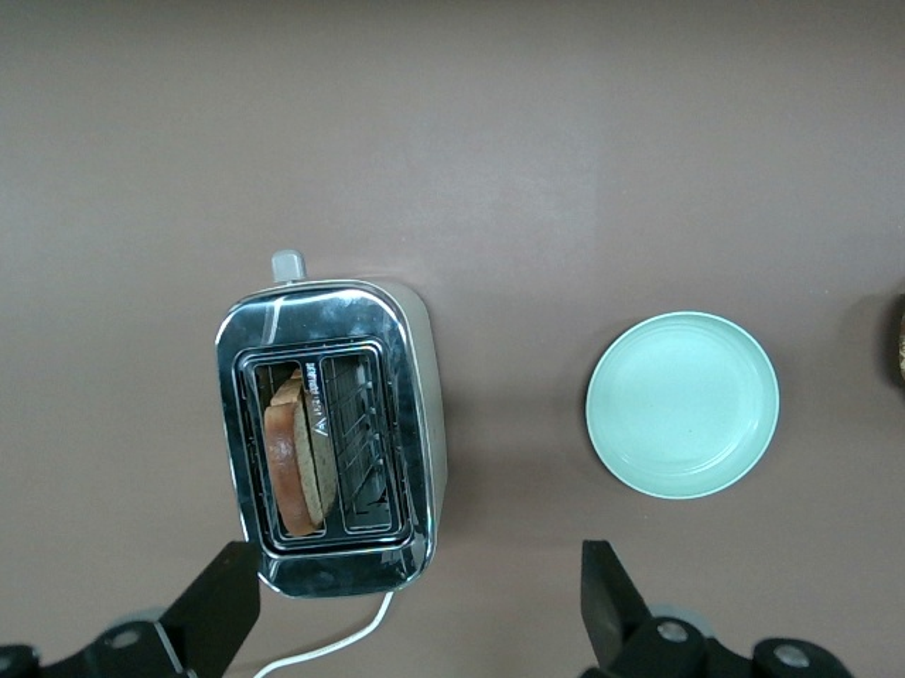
need width of the pale green plate
Use centimeters. Answer in a sentence.
Answer: The pale green plate is roughly 20.1 centimeters across.
What depth does the camera see the toaster at? Use centimeters. Answer in a sentence.
Answer: The distance from the camera to the toaster comes out to 42.7 centimeters.
If I'm looking through this camera, how far away is the pale green plate? Use centimeters. Answer in a sentence.
Answer: The depth of the pale green plate is 58.1 centimeters.
